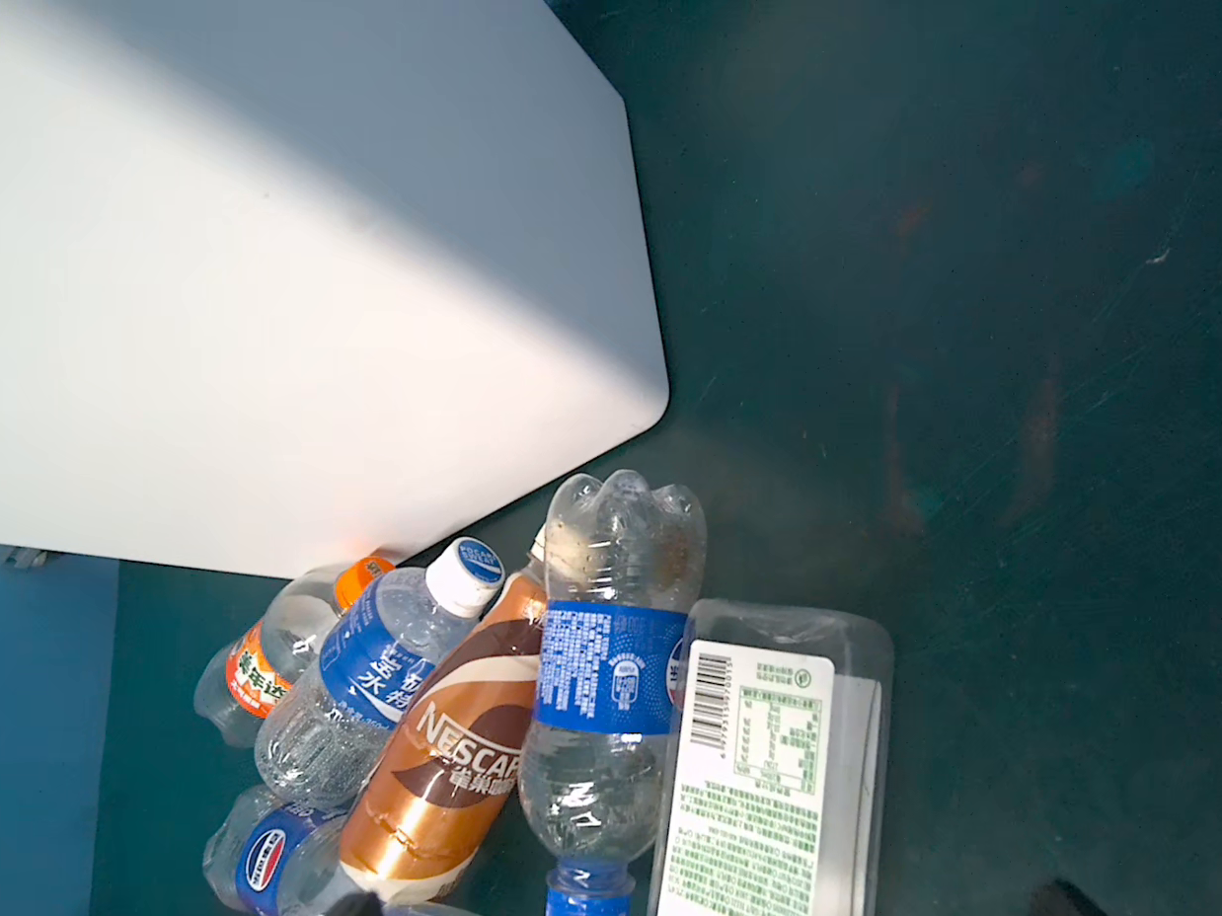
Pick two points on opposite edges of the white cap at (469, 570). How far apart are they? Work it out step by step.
Physical span ≈ 3.3 cm
Edge pixels: (441, 605), (489, 547)
Span in the image = √((489 − 441)² + (605 − 547)²) = 75 px
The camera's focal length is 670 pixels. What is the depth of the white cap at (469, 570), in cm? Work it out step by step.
Distance from the camera = focal length × physical span / span in the image = 670 × 3.3 / 75 = 29.5 cm
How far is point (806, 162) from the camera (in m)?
0.290
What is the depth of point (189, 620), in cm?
59.1
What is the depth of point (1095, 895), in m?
0.184
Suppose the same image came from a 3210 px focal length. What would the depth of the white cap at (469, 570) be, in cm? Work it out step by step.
Distance from the camera = focal length × physical span / span in the image = 3210 × 3.3 / 75 = 141.2 cm
